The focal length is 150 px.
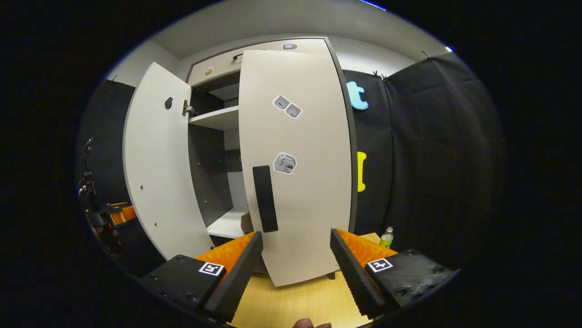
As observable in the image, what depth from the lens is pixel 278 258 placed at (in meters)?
0.33

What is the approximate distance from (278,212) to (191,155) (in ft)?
1.17

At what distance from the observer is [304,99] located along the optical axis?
12.00 inches

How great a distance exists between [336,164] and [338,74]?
0.29 m

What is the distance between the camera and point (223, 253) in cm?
8.7

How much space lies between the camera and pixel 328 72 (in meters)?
0.31

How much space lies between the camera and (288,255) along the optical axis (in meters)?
0.34

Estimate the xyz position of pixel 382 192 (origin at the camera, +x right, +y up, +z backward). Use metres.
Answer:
(0.736, -0.225, -1.004)

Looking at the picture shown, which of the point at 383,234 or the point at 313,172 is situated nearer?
the point at 313,172

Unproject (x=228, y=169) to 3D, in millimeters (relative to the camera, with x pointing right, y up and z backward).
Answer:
(-318, -9, -685)

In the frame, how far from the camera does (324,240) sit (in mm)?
346

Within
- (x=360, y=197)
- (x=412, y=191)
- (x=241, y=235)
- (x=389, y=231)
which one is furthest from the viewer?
(x=360, y=197)

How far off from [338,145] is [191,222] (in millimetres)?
499

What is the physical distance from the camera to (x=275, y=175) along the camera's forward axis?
31.1cm

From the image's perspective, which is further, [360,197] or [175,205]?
[360,197]

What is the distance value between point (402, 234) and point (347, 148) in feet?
3.61

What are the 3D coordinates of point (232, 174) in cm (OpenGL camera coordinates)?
(-29.9, -3.8, -68.8)

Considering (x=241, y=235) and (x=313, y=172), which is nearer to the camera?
(x=313, y=172)

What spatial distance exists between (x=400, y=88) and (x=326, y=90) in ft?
3.19

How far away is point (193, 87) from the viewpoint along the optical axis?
1.138ft

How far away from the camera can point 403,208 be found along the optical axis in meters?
0.84

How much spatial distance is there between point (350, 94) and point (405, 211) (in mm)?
1091

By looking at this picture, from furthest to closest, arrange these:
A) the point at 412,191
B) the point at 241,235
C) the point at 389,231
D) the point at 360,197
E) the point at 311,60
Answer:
the point at 360,197 > the point at 412,191 > the point at 389,231 > the point at 241,235 > the point at 311,60
